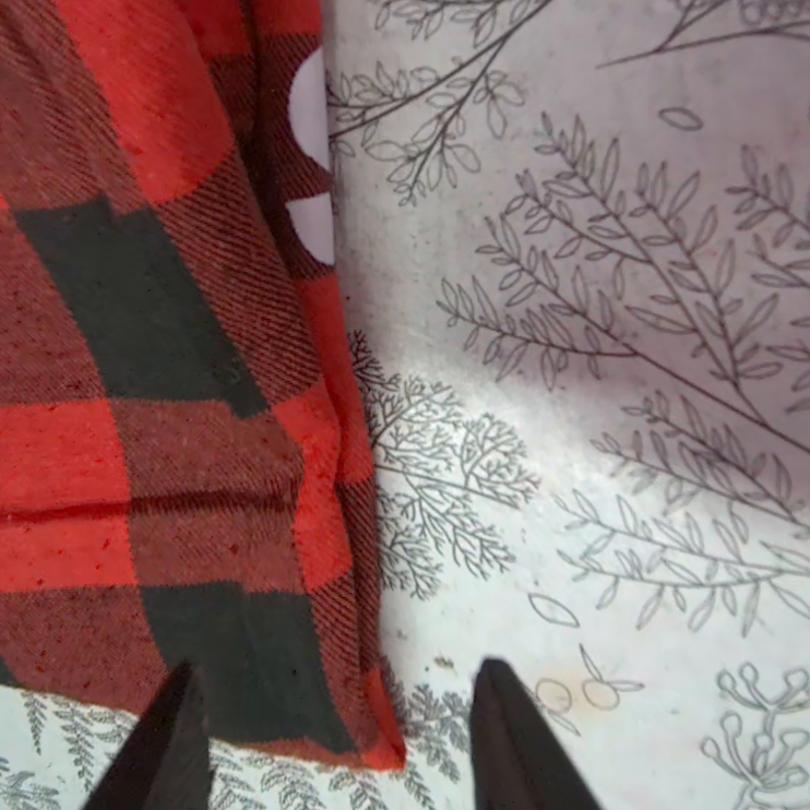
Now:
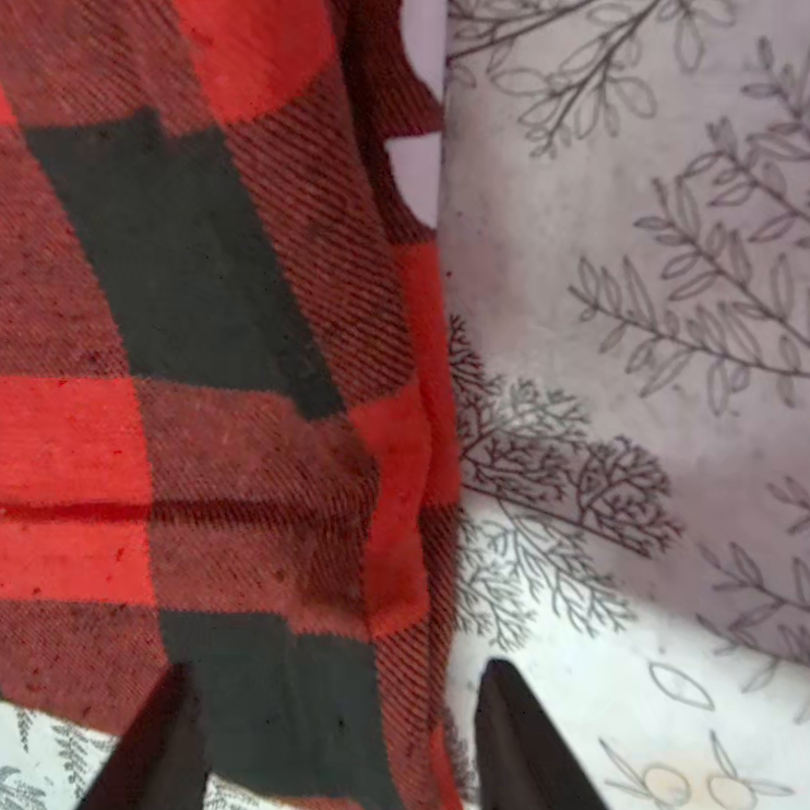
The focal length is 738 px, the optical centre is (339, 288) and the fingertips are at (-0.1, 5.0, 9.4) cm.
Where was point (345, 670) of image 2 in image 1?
[290, 622]
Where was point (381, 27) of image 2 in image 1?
[276, 120]
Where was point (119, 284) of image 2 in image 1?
[92, 325]
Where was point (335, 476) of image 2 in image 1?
[271, 463]
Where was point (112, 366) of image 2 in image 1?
[92, 391]
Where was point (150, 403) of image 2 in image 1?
[123, 418]
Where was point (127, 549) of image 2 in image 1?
[112, 539]
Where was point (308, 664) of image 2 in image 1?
[262, 620]
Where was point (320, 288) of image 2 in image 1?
[238, 315]
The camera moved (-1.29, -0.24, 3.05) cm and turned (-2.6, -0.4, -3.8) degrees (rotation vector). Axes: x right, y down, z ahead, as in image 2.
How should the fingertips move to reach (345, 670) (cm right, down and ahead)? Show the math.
Same point in image 1: (290, 622)
Lens distortion: small
Without the rotation = (290, 622) rotated by (2.6, 0.4, 3.8) degrees = (276, 579)
Shift in y = 579 − 670 = -91 px
Pixels from centre = 579 − 288 = 291 px
Depth = (focal length × move down − pixels from centre × move ahead) / shift = (738 × (-0.24) − 291 × 3.05) / (-91) = (-177.12 − 887.55) / (-91) = -1064.67 / (-91) = 11.7 cm
Right of the camera ≈ 0.1 cm
Down from the camera ≈ 5.6 cm
From the fingertips = (right, down, depth) − fingertips = (0.1, 5.6, 11.7) − (-0.1, 5.0, 9.4) = (0.2, 0.6, 2.3) cm
Would the fingertips close on that exact spot? no
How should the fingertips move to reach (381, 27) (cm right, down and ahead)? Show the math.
Same point in image 1: (276, 120)
Lens distortion: small
Without the rotation = (276, 120) rotated by (2.6, 0.4, 3.8) degrees = (293, 81)
Shift in x = 293 − 381 = -88 px
Pixels from centre = 293 − 339 = -46 px
Depth = (focal length × move right − pixels from centre × move ahead) / shift = (738 × (-1.29) − (-46) × 3.05) / (-88) = (-952.02 − (-140.3)) / (-88) = -811.72 / (-88) = 9.2 cm
Right of the camera ≈ 0.5 cm
Down from the camera ≈ -3.1 cm
From the fingertips = (right, down, depth) − fingertips = (0.5, -3.1, 9.2) − (-0.1, 5.0, 9.4) = (0.6, -8.1, -0.2) cm
Would the fingertips close on that exact spot? no
